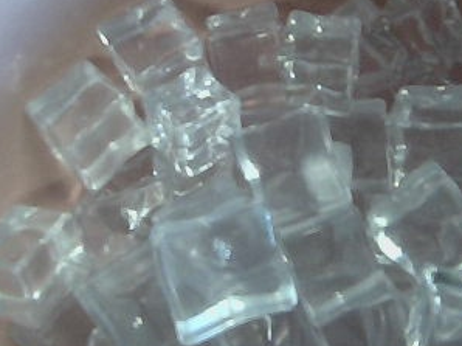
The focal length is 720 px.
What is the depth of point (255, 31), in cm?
18.5
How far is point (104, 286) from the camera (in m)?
0.171
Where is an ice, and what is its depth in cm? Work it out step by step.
Position in the image: (86, 118)
Opposite edges: (56, 84), (122, 164)
Span in pixels = sqrt((122 - 56)^2 + (164 - 84)^2) = 104 px
Real span: about 2.7 cm
Distance from the camera = focal length * real span / span in pixels = 720 * 2.7 / 104 = 18.7 cm
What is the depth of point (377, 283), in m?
0.171
